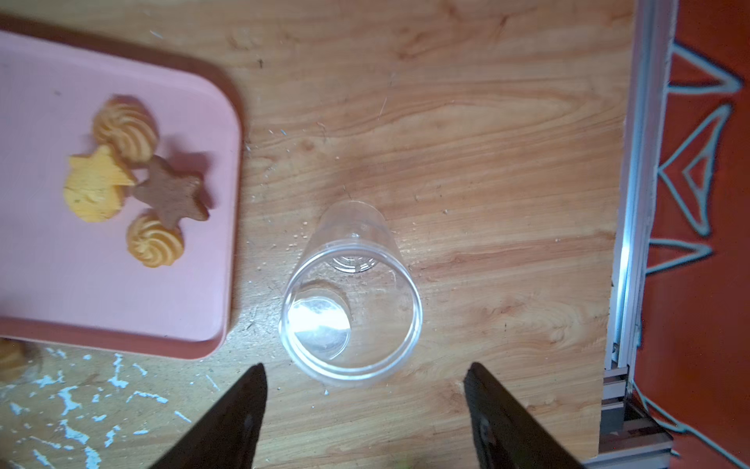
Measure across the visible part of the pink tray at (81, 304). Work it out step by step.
Physical size ~ 22.3 cm
Opposite edges: (99, 347), (123, 58)
Apparent size = sqrt((123 - 99)**2 + (347 - 58)**2) = 290 px
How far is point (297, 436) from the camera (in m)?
0.276
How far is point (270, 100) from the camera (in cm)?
19.8
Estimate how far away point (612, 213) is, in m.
0.233
